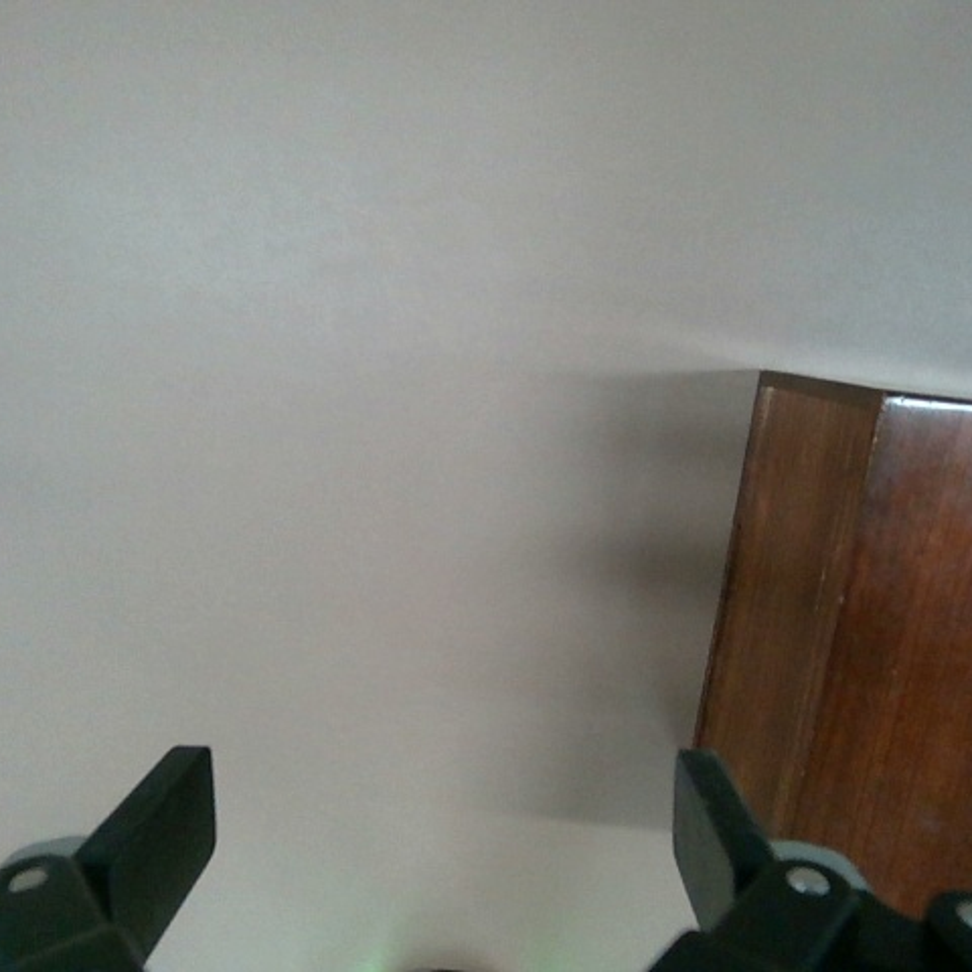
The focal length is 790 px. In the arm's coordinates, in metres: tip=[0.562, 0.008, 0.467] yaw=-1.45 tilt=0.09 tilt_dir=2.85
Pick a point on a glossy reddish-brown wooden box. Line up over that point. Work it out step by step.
Glossy reddish-brown wooden box: at (920, 693)
Going straight down, the gripper lands at: (499, 474)
Gap right in the image ≈ 0.237 m
Gap up in the image ≈ -0.096 m
Image right, in the arm's axes = (cos(yaw), sin(yaw)) = (cos(-1.45), sin(-1.45)) = (0.121, -0.993)
Image up, in the arm's axes = (-sin(yaw), cos(yaw)) = (0.993, 0.121)
Move = gap right × image right + gap up × image up = 0.237 × (0.121, -0.993) + (-0.096) × (0.993, 0.121) = (-0.067, -0.247) m
Goal = tip + move = (0.562, 0.008) + (-0.067, -0.247) = (0.495, -0.239) m
Distance to move = √((-0.067)² + (-0.247)²) = 0.256 m
Lined up to begin with (within 0.02 m)? 0.256 ≥ 0.02, so no
